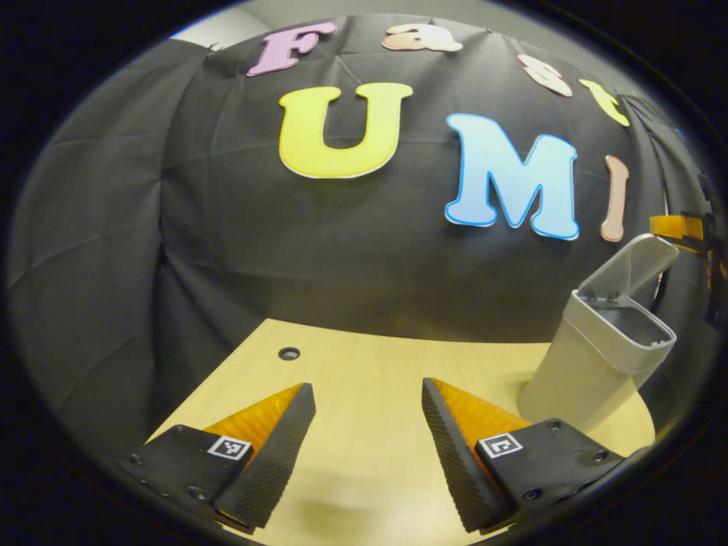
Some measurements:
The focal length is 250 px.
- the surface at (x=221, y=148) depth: 55.3 cm
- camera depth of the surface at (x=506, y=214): 47.2 cm
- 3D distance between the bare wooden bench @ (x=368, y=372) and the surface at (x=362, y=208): 43.6 cm
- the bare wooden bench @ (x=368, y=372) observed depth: 52.8 cm
